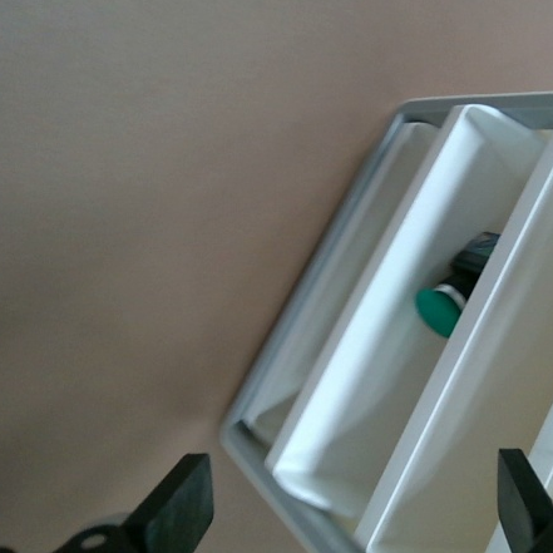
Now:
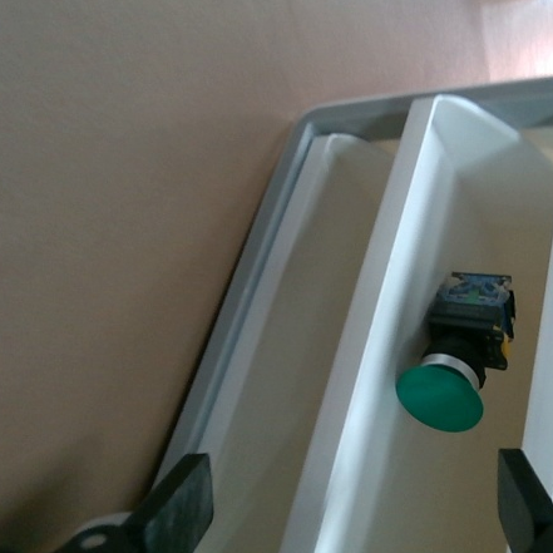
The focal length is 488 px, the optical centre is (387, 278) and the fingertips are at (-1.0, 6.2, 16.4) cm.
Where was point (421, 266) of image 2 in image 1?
[450, 226]
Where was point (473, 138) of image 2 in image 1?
[502, 134]
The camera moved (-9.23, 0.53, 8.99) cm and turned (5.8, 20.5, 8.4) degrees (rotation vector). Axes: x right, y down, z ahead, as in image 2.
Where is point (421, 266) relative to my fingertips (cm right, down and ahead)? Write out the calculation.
In image 1: (450, 226)
Lens distortion: small
Corrected for the turn = (450, 226) rotated by (-5.8, -20.5, -8.4) degrees = (269, 280)
Disparity in x = 269 − 421 = -152 px
Pixels from centre = 269 − 387 = -118 px
Depth = (focal length × move right − pixels from centre × move ahead) ÷ disparity = (488 × (-9.23) − (-118) × 8.99) ÷ (-152) = (-4504.24 − (-1060.82)) ÷ (-152) = -3443.42 ÷ (-152) = 22.7 cm
Right of the camera = (x − centre x) × depth ÷ focal length = (421 − 387) × 22.7 ÷ 488 = 1.6 cm
Down from the camera = (y − centre y) × depth ÷ focal length = (266 − 278) × 22.7 ÷ 488 = -0.6 cm
Offset = (right, down, depth) − fingertips = (1.6, -0.6, 22.7) − (-1.0, 6.2, 16.4) = (2.6, -6.8, 6.3) cm
Between the fingers? no
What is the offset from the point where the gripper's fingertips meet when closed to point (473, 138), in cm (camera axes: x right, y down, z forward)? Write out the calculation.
In image 1: (502, 134)
Lens distortion: small
Corrected for the turn = (502, 134) rotated by (-5.8, -20.5, -8.4) degrees = (307, 186)
Disparity in x = 307 − 473 = -166 px
Pixels from centre = 307 − 387 = -80 px
Depth = (focal length × move right − pixels from centre × move ahead) ÷ disparity = (488 × (-9.23) − (-80) × 8.99) ÷ (-166) = (-4504.24 − (-719.2)) ÷ (-166) = -3785.04 ÷ (-166) = 22.8 cm
Right of the camera = (x − centre x) × depth ÷ focal length = (473 − 387) × 22.8 ÷ 488 = 4.0 cm
Down from the camera = (y − centre y) × depth ÷ focal length = (138 − 278) × 22.8 ÷ 488 = -6.5 cm
Offset = (right, down, depth) − fingertips = (4.0, -6.5, 22.8) − (-1.0, 6.2, 16.4) = (5.0, -12.7, 6.4) cm
Between the fingers? no
